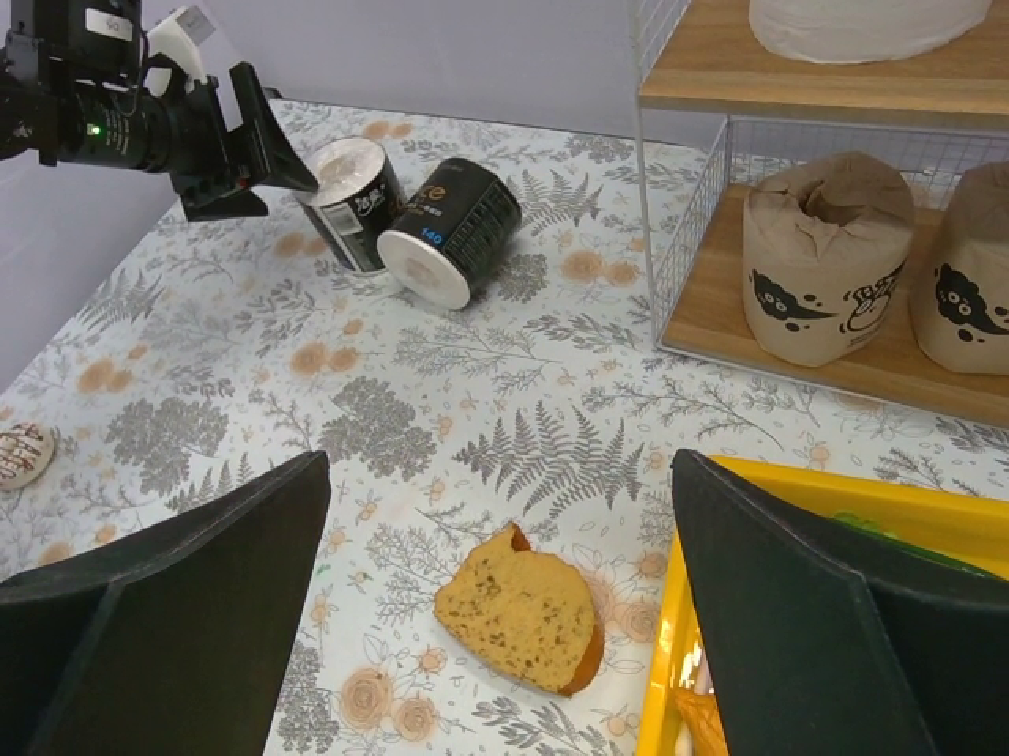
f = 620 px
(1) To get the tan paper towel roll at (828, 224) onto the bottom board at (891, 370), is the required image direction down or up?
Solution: down
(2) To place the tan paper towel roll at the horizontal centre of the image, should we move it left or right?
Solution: left
